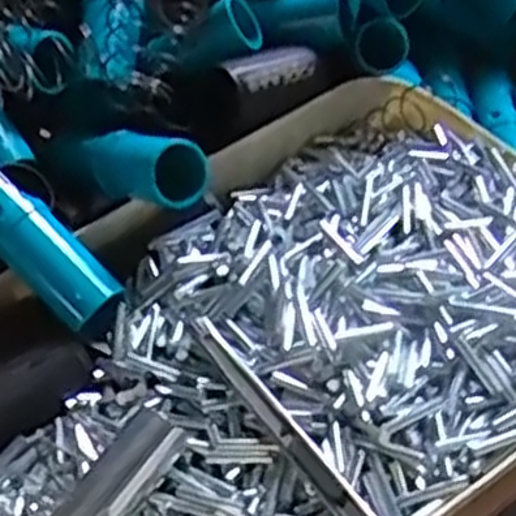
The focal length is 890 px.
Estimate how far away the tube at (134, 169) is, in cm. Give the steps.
Edge pixels: (60, 155), (208, 177)
True size ≈ 7.0 cm
Size in the image = √((208 - 60)² + (177 - 155)²) = 150 px
Distance = focal length × true size / size in the image = 890 × 7.0 / 150 = 41.5 cm
